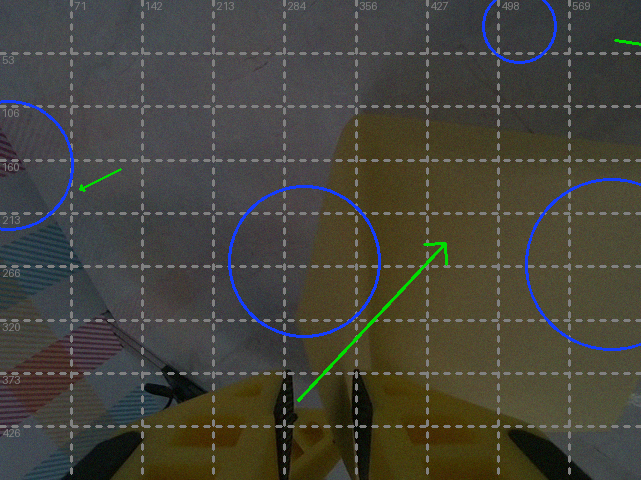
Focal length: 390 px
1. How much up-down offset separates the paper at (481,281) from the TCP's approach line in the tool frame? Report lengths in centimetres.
Up 0.2 cm.
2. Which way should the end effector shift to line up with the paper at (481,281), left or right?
Right.
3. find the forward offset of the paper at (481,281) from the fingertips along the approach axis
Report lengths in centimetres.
Around 4.5 cm.
